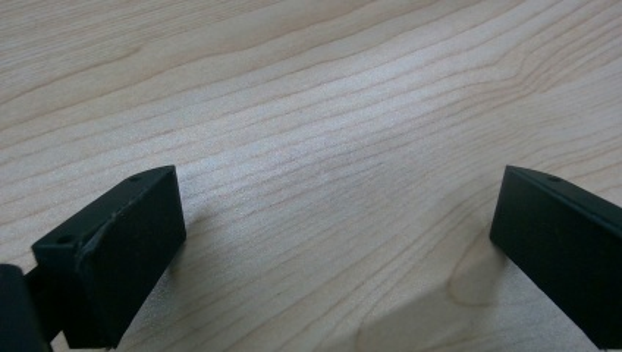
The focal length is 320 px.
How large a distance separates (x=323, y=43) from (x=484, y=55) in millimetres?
65

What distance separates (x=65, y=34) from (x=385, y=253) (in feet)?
0.491

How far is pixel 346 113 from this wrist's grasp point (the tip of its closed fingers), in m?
0.025

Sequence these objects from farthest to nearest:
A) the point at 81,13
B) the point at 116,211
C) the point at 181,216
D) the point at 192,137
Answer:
the point at 81,13 > the point at 192,137 > the point at 181,216 > the point at 116,211

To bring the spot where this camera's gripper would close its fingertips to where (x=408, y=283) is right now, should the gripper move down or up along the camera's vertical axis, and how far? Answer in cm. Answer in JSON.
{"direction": "down", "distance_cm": 2.9}

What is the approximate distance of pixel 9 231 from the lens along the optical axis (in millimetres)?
96

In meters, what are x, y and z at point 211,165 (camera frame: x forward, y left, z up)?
(0.106, 0.033, 0.004)

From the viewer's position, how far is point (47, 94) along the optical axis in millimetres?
116

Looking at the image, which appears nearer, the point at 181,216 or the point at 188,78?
the point at 181,216

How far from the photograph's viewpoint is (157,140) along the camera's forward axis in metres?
0.109

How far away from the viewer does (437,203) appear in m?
0.102

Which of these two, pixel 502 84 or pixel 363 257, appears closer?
pixel 363 257

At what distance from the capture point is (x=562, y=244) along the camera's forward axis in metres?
0.065

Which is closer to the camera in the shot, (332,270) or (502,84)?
(332,270)

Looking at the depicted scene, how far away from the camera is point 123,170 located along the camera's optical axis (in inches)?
4.09

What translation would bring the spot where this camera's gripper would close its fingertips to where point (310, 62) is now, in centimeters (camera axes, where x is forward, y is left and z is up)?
(1.3, 1.0, 4.6)

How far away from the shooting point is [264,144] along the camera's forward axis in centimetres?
10.9

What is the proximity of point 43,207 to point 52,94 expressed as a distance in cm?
4.5

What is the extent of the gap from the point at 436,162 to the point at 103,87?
4.86 inches

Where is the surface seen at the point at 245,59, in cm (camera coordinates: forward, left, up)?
(12.4, 2.6, 4.6)

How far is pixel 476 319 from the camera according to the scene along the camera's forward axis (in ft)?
0.288

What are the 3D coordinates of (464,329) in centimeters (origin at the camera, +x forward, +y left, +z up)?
(8.7, -4.2, -4.2)

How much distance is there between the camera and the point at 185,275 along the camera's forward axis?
3.59 inches

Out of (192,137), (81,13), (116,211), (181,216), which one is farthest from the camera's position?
(81,13)

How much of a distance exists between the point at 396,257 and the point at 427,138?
0.043 metres

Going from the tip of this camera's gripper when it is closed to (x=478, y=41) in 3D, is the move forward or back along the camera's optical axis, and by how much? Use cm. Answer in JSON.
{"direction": "forward", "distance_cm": 1.9}

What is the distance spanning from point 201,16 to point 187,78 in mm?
33
